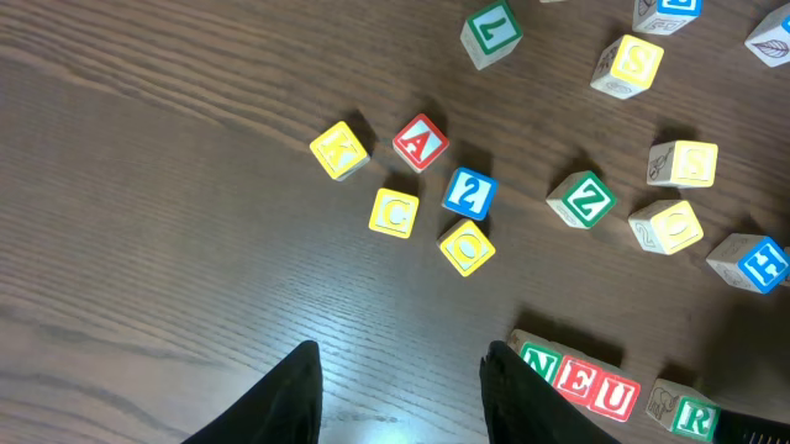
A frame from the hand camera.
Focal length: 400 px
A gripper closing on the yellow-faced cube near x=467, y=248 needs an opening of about 29 mm.
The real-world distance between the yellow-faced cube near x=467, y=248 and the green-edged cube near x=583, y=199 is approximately 88 mm.
